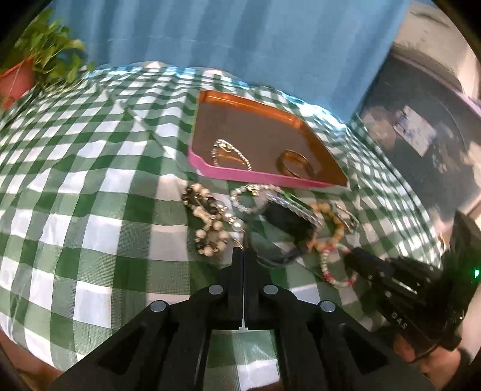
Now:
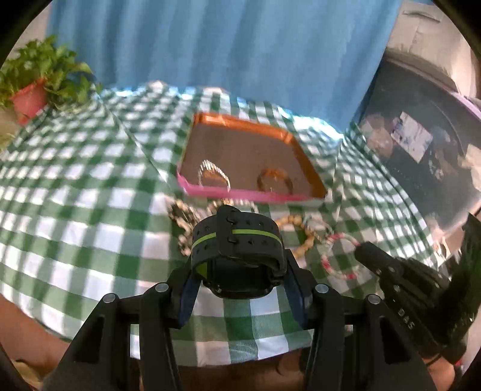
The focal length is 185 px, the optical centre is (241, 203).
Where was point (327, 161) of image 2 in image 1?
[337, 149]
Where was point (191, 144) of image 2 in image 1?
[200, 121]
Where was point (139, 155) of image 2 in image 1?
[138, 131]
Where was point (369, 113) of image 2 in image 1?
[371, 105]
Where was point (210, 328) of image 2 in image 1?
[251, 346]
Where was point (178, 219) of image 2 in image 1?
[194, 207]
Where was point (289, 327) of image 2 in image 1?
hidden
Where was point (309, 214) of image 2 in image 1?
[334, 202]
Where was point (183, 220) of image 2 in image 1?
[201, 208]
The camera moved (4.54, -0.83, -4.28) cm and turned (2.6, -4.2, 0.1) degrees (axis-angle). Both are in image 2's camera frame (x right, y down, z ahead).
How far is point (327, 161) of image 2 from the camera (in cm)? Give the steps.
Match in image 1: (337, 149)
Lens distortion: too large to triangulate
Estimated depth ≈ 42.3 cm
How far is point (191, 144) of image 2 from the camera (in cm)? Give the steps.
Match in image 1: (200, 121)
Lens distortion: too large to triangulate
Estimated depth ≈ 32.9 cm
